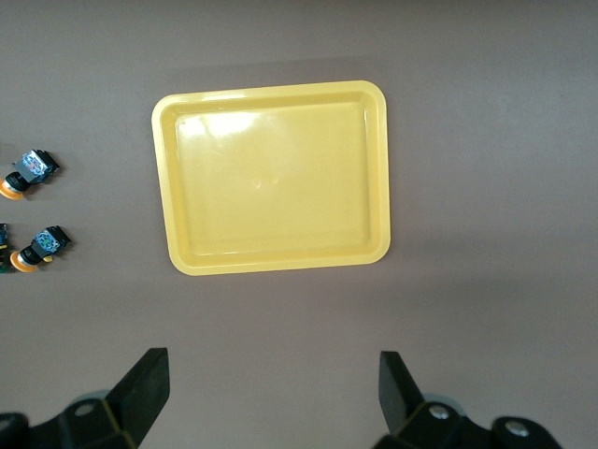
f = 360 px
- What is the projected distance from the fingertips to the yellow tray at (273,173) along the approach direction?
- Depth-wise, along the approach, the yellow tray lies in front of the fingers by 40.2 centimeters.
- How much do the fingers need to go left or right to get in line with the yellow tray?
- I need to move sideways to line up with the yellow tray, and the move is 2.8 centimeters left.
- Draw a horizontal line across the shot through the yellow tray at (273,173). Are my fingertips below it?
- Yes.
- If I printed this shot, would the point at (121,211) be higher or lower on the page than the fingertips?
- The point at (121,211) is higher in the shot.
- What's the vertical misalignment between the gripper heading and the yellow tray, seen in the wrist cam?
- In the end effector frame, the vertical misalignment between the approach axis and the yellow tray is 9.4 centimeters up.
